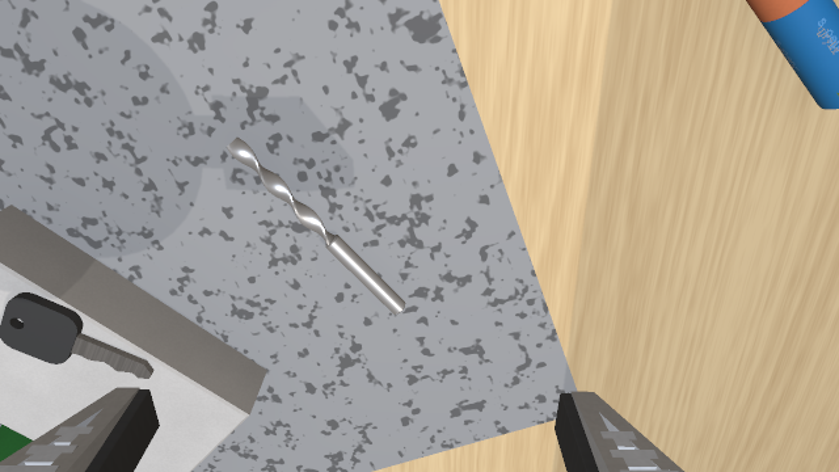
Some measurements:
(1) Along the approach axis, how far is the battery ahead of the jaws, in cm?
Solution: 7.1
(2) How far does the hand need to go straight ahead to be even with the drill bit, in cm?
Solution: 8.0
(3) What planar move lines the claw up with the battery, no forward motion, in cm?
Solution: right by 10.8, up by 5.2
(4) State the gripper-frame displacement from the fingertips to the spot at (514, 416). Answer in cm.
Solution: right by 4.8, down by 8.6, forward by 8.3
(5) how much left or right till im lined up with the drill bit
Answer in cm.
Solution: left by 2.1
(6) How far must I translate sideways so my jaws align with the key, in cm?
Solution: left by 9.5
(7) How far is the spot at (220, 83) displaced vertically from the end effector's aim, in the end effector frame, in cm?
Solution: up by 3.9
